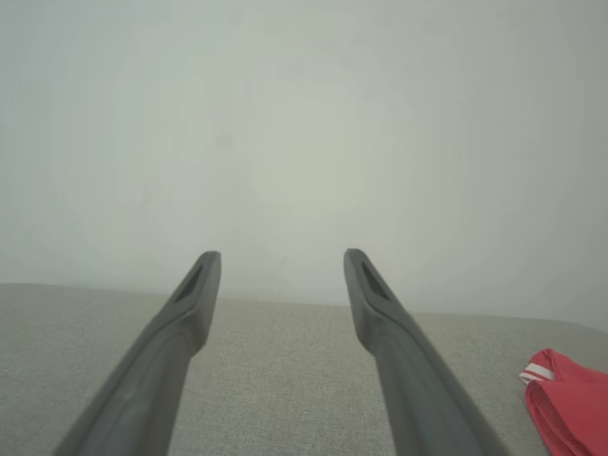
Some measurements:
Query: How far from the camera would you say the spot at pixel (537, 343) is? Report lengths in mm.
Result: 357 mm
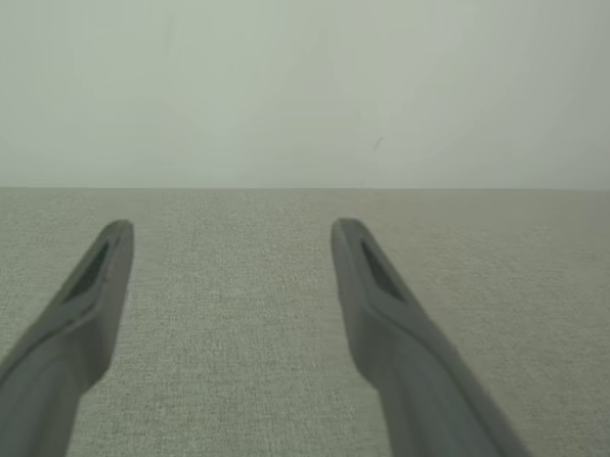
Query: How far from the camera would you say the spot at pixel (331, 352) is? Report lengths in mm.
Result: 283 mm
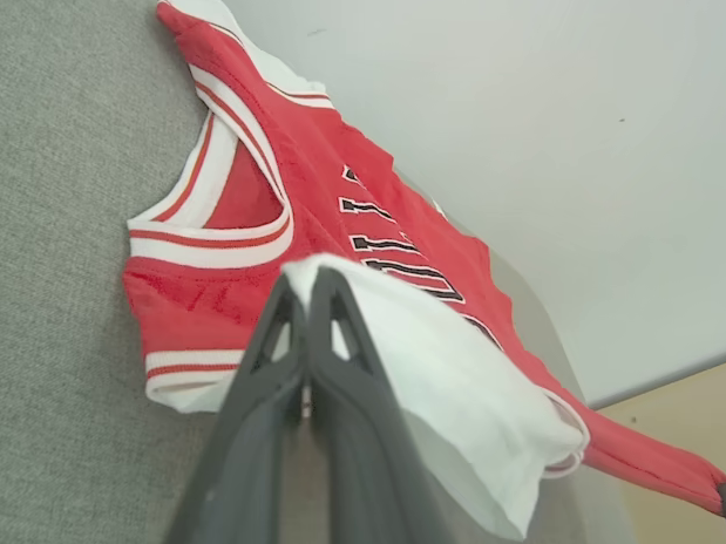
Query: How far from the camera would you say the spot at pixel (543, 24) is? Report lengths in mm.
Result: 649 mm
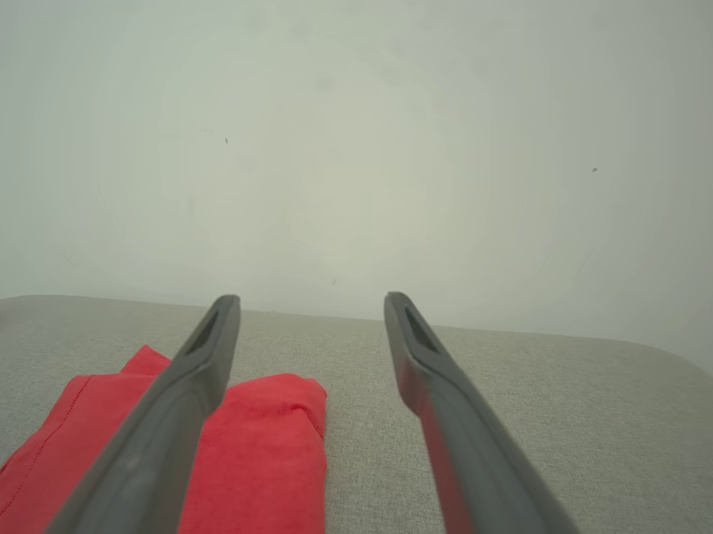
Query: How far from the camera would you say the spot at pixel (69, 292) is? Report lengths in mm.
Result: 740 mm
